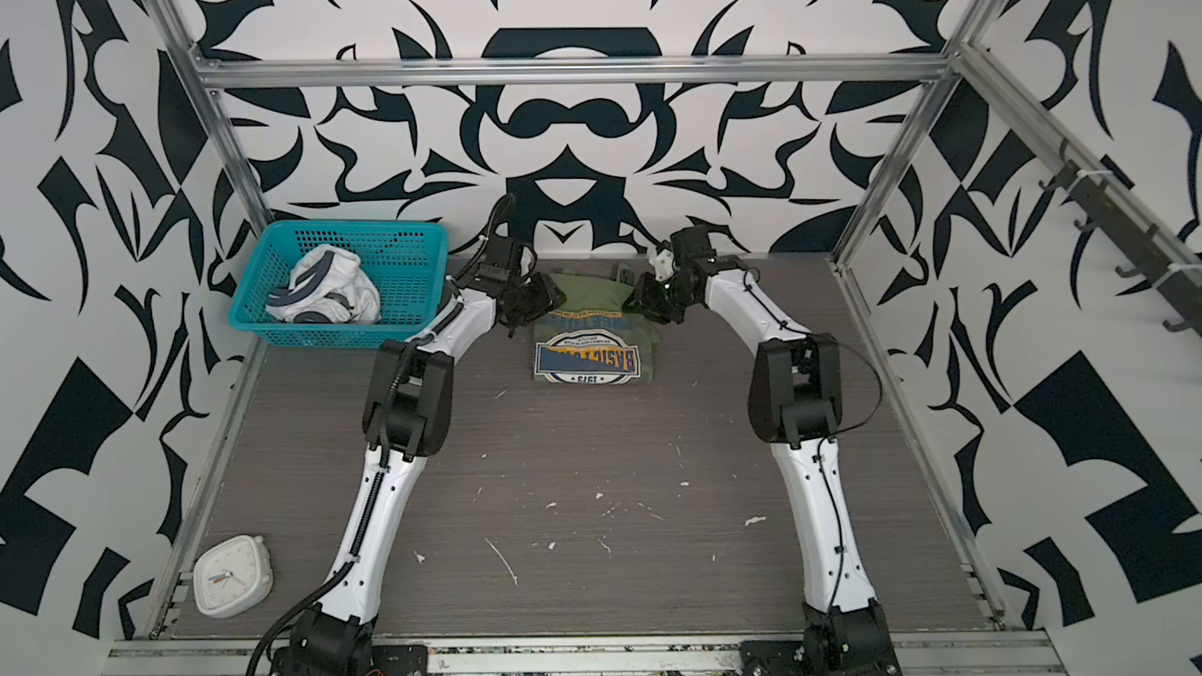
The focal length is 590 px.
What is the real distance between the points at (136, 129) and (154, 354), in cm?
32.6
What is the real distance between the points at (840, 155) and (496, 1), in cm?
68.3
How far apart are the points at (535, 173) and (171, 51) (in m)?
0.612
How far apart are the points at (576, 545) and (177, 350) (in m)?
0.691
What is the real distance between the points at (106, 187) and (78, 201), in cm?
5.2
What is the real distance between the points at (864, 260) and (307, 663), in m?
1.214
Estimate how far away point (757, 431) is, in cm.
74.2
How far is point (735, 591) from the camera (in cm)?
82.2
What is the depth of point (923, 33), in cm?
93.5
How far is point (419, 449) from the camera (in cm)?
70.6
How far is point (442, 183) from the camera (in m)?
1.152
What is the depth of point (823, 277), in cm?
123.7
